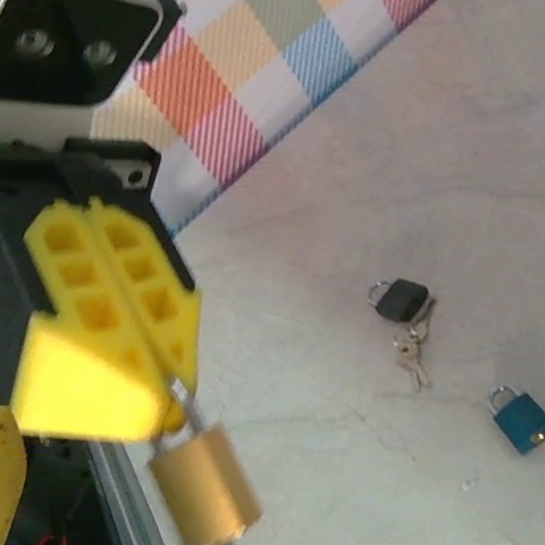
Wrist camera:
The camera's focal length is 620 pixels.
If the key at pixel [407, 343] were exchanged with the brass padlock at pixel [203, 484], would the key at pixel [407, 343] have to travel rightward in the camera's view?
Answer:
no
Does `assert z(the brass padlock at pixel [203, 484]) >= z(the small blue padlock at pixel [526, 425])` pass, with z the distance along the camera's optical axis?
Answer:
no
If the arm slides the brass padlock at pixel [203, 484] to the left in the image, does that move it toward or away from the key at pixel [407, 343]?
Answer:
away from
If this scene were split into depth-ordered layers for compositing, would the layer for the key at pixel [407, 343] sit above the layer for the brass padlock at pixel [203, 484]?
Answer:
no
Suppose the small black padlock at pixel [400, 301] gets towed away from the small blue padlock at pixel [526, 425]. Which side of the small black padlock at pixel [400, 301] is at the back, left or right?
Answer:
right
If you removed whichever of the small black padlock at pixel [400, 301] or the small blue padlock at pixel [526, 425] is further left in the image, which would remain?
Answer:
the small blue padlock
